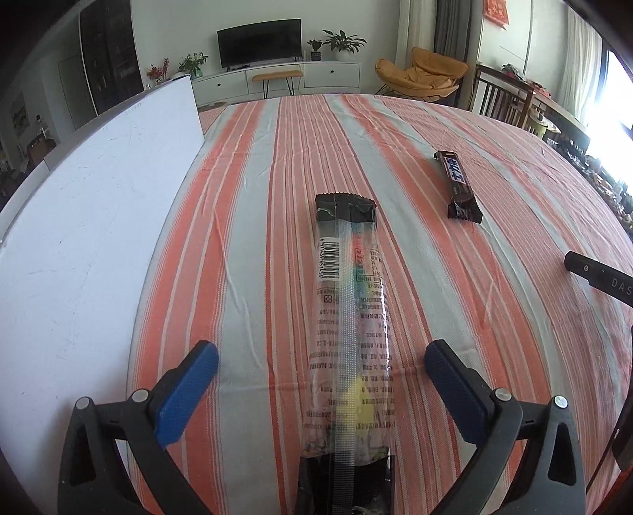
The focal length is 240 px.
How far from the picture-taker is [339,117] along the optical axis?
0.301m

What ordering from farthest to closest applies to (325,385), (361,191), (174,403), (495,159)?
1. (495,159)
2. (361,191)
3. (325,385)
4. (174,403)

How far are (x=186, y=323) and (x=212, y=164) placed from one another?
18.0 cm

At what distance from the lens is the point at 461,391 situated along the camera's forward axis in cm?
6.9

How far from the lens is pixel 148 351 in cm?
10.9

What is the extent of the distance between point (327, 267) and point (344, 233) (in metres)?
0.027

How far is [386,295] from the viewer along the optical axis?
13.2cm

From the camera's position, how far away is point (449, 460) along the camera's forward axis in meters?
0.077

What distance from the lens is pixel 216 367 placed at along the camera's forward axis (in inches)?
4.08

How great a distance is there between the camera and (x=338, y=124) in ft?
0.928

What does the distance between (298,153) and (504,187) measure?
23.6cm

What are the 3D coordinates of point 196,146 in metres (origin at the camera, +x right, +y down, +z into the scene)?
(-0.149, -0.152, 0.239)

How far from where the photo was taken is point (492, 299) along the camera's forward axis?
12.8 centimetres

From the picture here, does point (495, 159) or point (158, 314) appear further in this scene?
point (495, 159)

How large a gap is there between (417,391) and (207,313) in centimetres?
11.7

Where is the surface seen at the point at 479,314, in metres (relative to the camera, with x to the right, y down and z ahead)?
(0.096, 0.025, 0.123)

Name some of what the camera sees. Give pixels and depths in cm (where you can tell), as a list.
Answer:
- white board [91,238]
- dark brown chocolate bar wrapper [457,184]: 17.2 cm

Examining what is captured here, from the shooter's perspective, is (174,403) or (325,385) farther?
(325,385)
